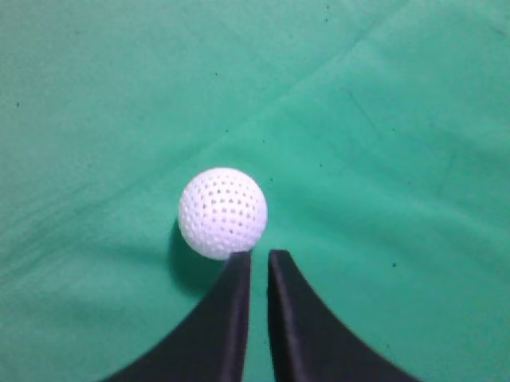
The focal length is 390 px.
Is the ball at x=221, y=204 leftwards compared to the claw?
Yes.

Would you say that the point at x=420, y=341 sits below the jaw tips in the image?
Yes.

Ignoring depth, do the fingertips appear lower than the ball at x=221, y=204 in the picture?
Yes.

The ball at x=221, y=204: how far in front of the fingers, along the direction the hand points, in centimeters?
4.3

